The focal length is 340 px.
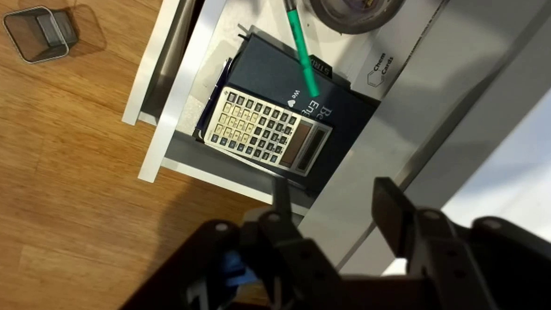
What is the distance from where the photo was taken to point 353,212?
0.30 metres

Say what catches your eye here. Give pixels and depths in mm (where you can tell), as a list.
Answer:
- pencil (302, 53): 346 mm
- calculator (267, 126): 390 mm
- mesh container (37, 34)
- dark book (267, 60): 368 mm

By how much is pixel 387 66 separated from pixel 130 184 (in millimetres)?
850

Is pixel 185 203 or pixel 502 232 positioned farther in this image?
pixel 185 203

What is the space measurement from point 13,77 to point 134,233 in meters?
0.55

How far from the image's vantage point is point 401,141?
0.28 metres

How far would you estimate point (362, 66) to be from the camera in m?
0.38

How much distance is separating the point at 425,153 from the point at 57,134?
95.0 cm

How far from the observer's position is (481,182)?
195mm

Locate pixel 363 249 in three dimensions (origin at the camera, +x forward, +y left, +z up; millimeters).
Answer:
(253, -65, -70)

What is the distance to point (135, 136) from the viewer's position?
3.058ft

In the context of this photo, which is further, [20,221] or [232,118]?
[20,221]

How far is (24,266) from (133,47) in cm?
83.1

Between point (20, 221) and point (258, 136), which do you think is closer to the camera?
point (258, 136)

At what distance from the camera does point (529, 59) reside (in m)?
0.19

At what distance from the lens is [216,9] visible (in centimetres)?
29.6

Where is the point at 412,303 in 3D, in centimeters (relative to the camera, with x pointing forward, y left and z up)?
(8.7, -3.4, -3.8)

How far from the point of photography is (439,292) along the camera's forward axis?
0.260ft
